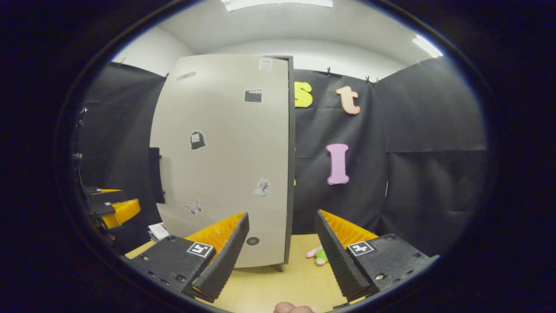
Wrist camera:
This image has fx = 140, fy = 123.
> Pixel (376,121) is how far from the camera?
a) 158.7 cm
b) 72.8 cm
b
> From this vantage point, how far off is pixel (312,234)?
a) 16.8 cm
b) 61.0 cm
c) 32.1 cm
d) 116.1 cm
b
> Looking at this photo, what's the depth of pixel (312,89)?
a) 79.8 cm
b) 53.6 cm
a
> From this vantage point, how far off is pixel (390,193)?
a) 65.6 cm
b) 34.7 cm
a
